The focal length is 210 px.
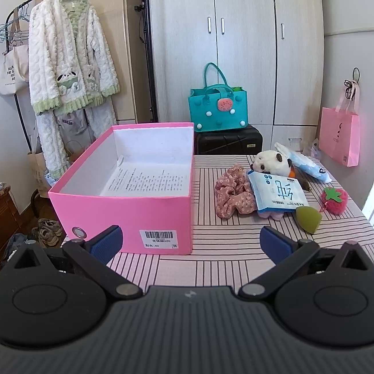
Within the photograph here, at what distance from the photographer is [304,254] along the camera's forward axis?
7.9 centimetres

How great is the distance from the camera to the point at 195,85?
43.68 inches

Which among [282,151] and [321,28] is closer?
[282,151]

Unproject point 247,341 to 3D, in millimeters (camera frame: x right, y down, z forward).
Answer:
(14, 37, 40)

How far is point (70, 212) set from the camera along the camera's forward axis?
27.2 centimetres

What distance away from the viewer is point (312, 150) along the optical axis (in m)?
1.23

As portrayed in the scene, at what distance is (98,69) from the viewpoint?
100.3 centimetres

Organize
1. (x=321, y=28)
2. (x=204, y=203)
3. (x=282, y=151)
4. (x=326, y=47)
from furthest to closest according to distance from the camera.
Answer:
(x=326, y=47), (x=321, y=28), (x=282, y=151), (x=204, y=203)

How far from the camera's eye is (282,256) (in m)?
0.10

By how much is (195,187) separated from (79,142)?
130.7cm

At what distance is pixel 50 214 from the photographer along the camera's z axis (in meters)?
1.38

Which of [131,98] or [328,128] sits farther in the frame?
[131,98]

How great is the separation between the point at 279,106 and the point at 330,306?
1.34 metres

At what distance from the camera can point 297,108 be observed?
1.17 metres

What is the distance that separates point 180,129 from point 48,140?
2.404 feet

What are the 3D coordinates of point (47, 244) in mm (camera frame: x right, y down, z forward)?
(-884, 373, 1116)

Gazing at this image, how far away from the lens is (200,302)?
0.184 ft

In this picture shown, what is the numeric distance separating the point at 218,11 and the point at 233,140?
737 mm

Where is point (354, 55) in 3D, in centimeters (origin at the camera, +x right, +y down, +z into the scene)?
(87.4, -67.2, 69.3)

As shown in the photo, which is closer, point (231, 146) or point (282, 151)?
point (282, 151)

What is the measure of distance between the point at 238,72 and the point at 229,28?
0.27 metres

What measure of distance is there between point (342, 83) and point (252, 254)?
3.851ft

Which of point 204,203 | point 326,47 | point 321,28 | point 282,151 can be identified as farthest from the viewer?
point 326,47
